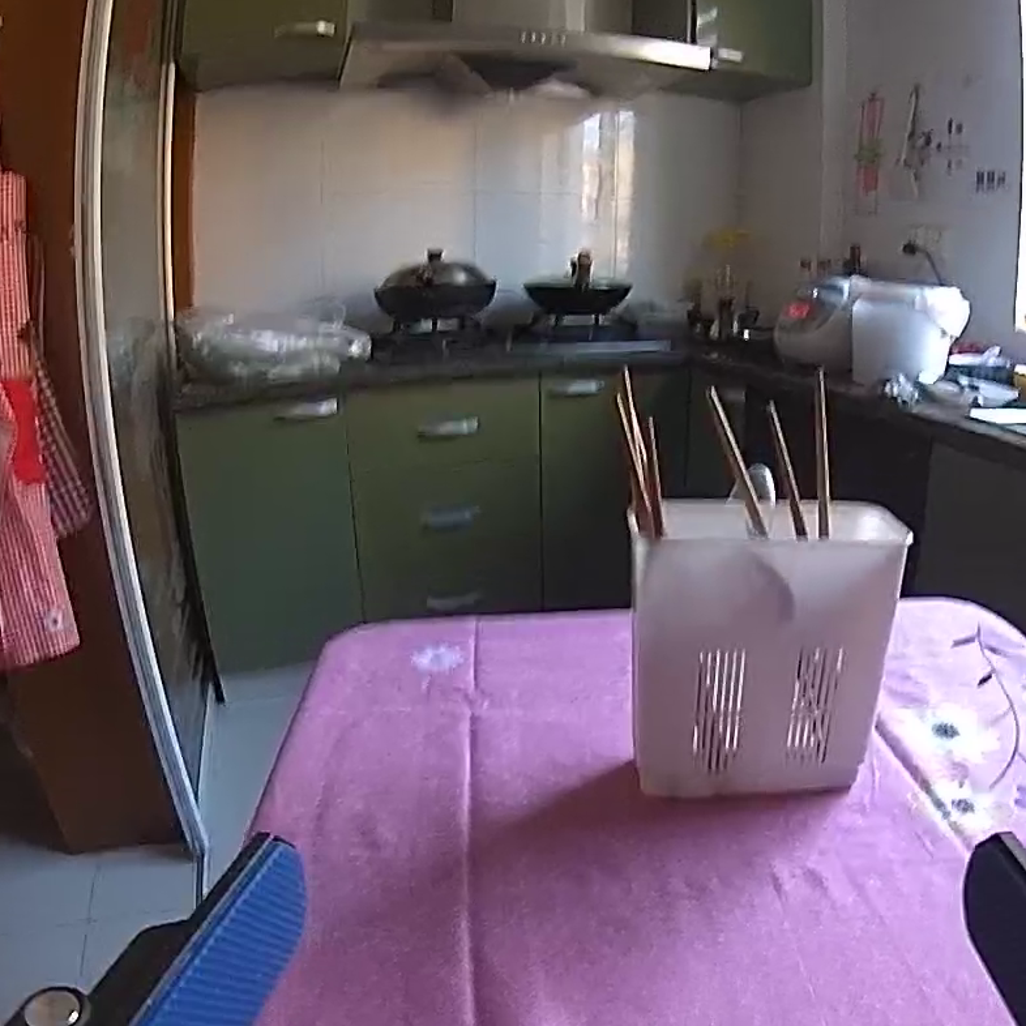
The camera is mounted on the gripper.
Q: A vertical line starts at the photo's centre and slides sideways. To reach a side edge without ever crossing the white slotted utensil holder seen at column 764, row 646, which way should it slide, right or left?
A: left
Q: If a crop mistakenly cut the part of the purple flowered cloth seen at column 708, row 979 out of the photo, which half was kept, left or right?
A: left
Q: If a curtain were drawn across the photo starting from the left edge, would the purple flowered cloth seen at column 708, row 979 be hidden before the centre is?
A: no
